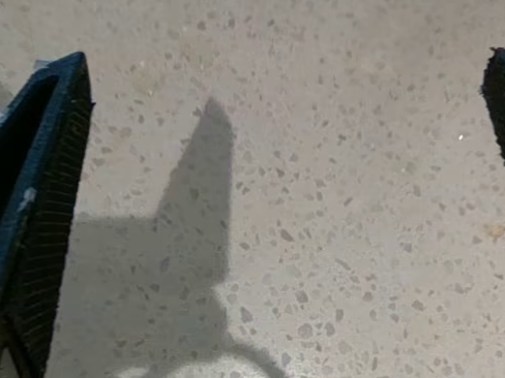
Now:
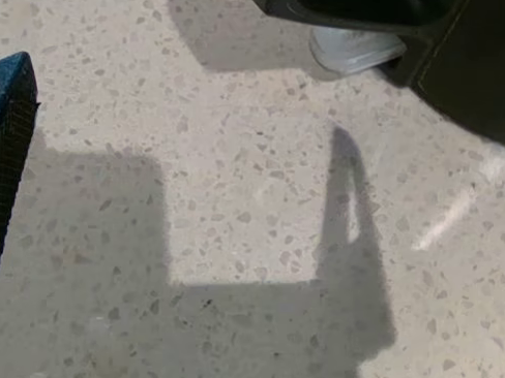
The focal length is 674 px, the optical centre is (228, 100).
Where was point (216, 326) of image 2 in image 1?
[278, 39]
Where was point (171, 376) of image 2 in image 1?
[246, 70]
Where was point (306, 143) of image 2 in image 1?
out of view
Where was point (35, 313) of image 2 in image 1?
[141, 20]
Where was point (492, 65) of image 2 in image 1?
out of view
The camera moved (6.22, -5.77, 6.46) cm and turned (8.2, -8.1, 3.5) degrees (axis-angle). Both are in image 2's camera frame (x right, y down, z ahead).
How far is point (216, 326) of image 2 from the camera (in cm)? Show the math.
In image 1: (278, 39)
Lens distortion: small
Corrected for the turn = (278, 39) rotated by (-8.2, 8.1, -3.5) degrees = (374, 130)
Parallax in y = 130 - 326 = -196 px
Pixels from centre = 130 - 100 = 30 px
Depth = (focal length × move down - pixels from centre × move ahead) / parallax = (674 × (-5.77) - 30 × 6.46) / (-196) = (-3888.98 - 193.8) / (-196) = -4082.78 / (-196) = 20.8 cm
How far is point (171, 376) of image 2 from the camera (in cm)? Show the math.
In image 1: (246, 70)
Lens distortion: small
Corrected for the turn = (246, 70) rotated by (-8.2, 8.1, -3.5) degrees = (344, 163)
Parallax in y = 163 - 376 = -213 px
Pixels from centre = 163 - 100 = 63 px
Depth = (focal length × move down - pixels from centre × move ahead) / parallax = (674 × (-5.77) - 63 × 6.46) / (-213) = (-3888.98 - 406.98) / (-213) = -4295.96 / (-213) = 20.2 cm
